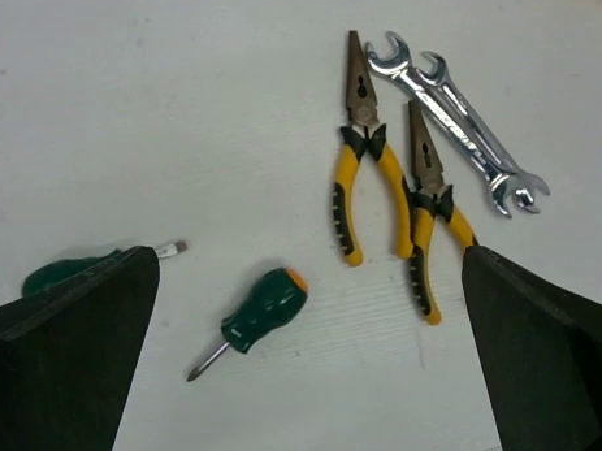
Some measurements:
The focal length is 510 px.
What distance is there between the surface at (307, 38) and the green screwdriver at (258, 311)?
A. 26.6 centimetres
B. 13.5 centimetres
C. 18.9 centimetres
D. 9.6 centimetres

C

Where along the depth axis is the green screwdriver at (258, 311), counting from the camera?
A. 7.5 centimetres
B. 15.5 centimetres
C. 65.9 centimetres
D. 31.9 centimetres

D

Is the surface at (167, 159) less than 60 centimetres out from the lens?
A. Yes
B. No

A

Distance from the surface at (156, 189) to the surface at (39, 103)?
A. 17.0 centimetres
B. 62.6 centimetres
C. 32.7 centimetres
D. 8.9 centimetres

D

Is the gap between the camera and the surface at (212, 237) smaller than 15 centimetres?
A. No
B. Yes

A

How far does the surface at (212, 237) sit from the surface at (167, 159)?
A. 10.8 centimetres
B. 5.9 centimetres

B

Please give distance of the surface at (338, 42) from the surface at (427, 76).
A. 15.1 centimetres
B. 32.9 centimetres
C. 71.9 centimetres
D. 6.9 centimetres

D

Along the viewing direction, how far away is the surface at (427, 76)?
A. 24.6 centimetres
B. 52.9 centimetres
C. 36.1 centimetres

C

